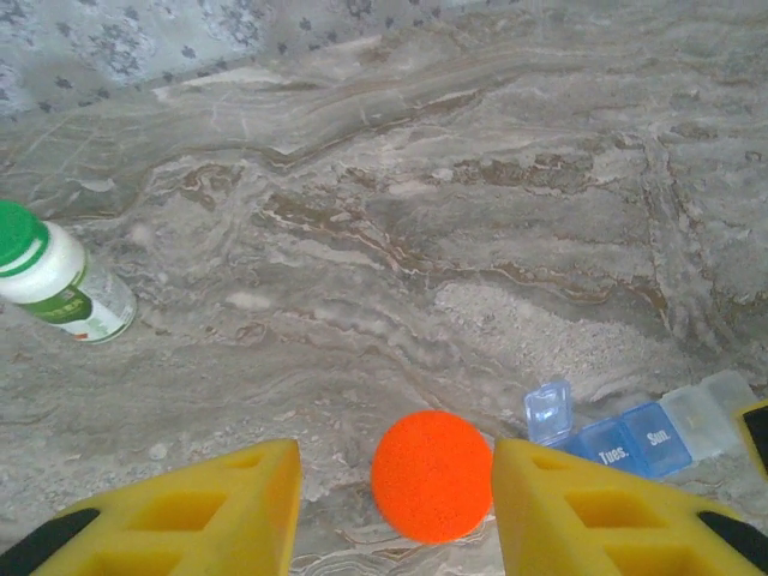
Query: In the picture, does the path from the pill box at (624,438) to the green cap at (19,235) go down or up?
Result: Up
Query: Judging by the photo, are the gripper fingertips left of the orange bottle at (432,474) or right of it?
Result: Left
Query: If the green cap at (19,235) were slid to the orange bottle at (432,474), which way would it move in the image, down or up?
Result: Down
